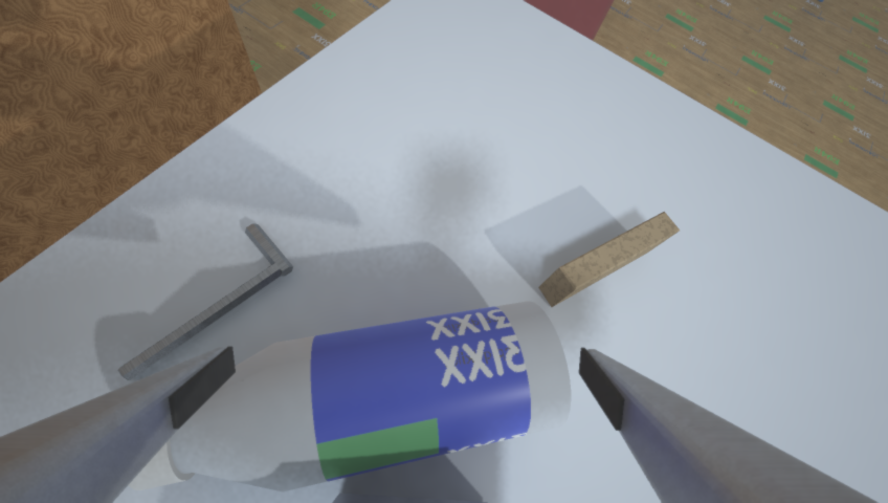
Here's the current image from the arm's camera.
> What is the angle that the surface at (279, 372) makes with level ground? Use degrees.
24
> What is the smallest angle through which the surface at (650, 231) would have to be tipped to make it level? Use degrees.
0
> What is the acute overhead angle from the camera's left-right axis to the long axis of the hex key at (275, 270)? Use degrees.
43
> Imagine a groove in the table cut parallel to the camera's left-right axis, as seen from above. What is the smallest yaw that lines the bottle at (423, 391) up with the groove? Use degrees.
11
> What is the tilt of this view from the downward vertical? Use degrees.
25
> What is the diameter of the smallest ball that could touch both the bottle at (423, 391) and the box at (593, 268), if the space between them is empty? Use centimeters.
2
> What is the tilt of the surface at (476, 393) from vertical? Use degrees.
72
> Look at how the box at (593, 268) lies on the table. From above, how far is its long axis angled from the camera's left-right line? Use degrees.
29
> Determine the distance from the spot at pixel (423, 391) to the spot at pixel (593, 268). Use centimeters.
10
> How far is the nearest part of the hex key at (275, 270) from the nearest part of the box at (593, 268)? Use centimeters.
12
